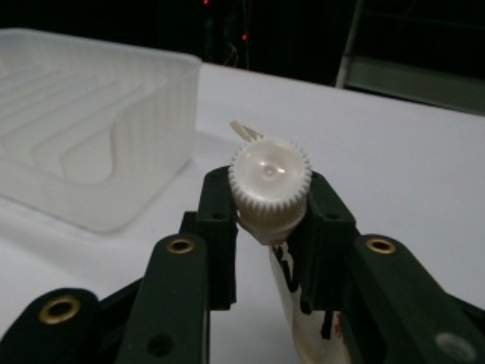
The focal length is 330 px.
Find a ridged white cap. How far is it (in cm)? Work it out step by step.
Pixel: (270, 169)
Opposite edges: (260, 137), (285, 237)
Size in pixels = √((285 - 260)² + (237 - 137)²) = 103 px
Actual size ≈ 2.7 cm
Distance from the camera = focal length × actual size / size in pixels = 330 × 2.7 / 103 = 8.7 cm
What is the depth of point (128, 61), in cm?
30.0
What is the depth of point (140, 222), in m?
0.248
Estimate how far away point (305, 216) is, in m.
0.086
